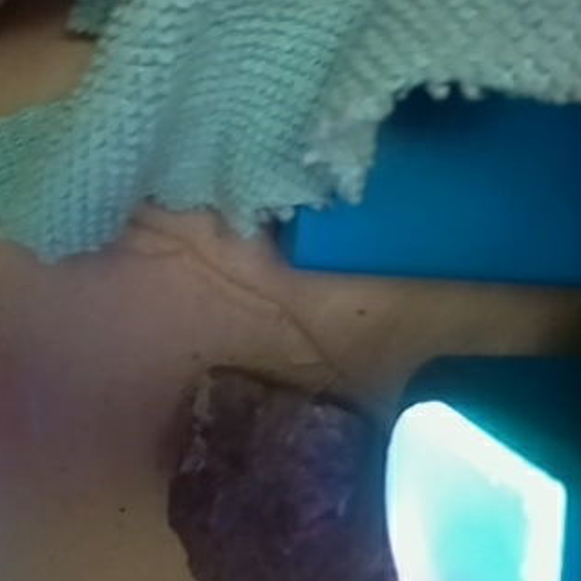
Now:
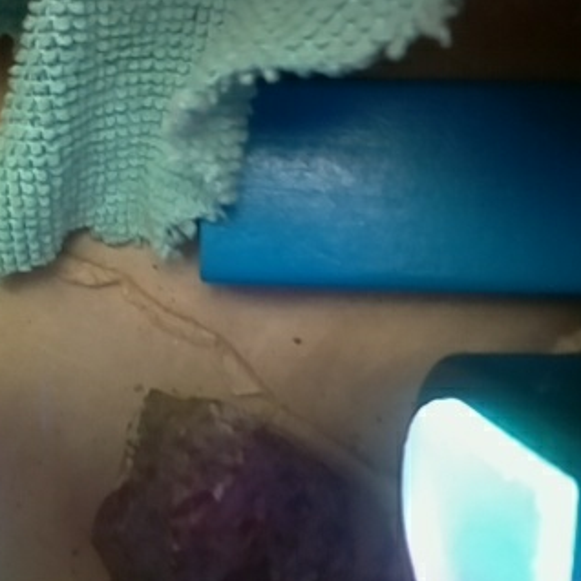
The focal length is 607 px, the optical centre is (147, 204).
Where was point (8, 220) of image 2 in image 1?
[83, 201]
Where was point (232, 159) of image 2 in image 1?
[367, 157]
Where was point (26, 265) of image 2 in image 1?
[94, 245]
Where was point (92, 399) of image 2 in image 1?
[145, 368]
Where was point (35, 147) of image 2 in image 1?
[130, 124]
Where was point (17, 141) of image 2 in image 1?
[107, 116]
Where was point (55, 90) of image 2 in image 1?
[164, 60]
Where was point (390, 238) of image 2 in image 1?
[494, 230]
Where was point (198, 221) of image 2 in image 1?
[298, 207]
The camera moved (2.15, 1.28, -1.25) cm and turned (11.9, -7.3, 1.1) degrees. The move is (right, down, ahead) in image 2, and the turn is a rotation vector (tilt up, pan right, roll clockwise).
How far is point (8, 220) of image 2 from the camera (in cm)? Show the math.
In image 1: (83, 201)
Lens distortion: small
With the camera's turn undone = (83, 201) rotated by (-11.9, 7.3, -1.1) degrees = (162, 329)
Parallax in x = 162 − 8 = 154 px
Pixels from centre = 162 − 147 = 15 px
Depth = (focal length × move right − pixels from centre × move ahead) / parallax = (607 × 2.15 − 15 × (-1.25)) / 154 = (1305.05 − (-18.75)) / 154 = 1323.8 / 154 = 8.6 cm
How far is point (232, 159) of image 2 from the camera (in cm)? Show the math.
In image 1: (367, 157)
Lens distortion: small
With the camera's turn undone = (367, 157) rotated by (-11.9, 7.3, -1.1) degrees = (461, 279)
Parallax in x = 461 − 232 = 229 px
Pixels from centre = 461 − 147 = 314 px
Depth = (focal length × move right − pixels from centre × move ahead) / parallax = (607 × 2.15 − 314 × (-1.25)) / 229 = (1305.05 − (-392.5)) / 229 = 1697.55 / 229 = 7.4 cm
